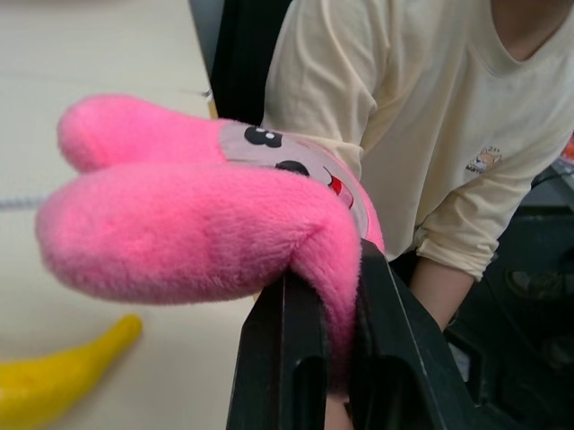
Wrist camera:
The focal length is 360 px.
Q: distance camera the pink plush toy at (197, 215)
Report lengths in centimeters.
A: 6.1cm or so.
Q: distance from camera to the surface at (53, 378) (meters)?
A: 0.162m from the camera.
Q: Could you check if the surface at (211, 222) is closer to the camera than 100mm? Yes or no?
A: yes
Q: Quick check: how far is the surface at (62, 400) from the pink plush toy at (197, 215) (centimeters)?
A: Around 16.5cm, point to point.
